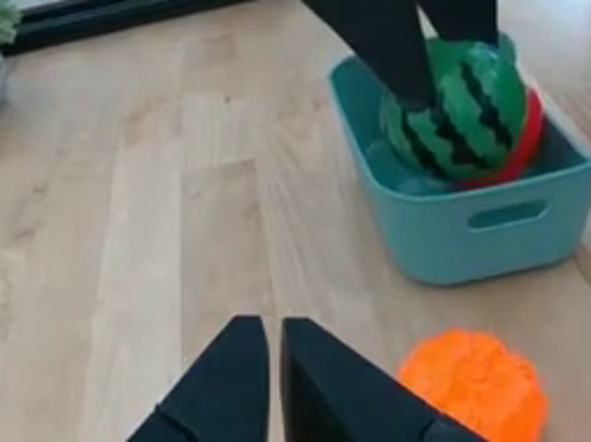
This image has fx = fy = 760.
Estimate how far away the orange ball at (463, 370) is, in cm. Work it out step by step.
True size ≈ 5.0 cm
Edges: (419, 343), (545, 421)
Size in the image = √((545 - 419)² + (421 - 343)²) = 148 px
Distance from the camera = focal length · true size / size in the image = 760 · 5.0 / 148 = 25.7 cm
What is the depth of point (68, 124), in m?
0.59
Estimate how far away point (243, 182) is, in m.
0.46
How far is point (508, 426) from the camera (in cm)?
25.3
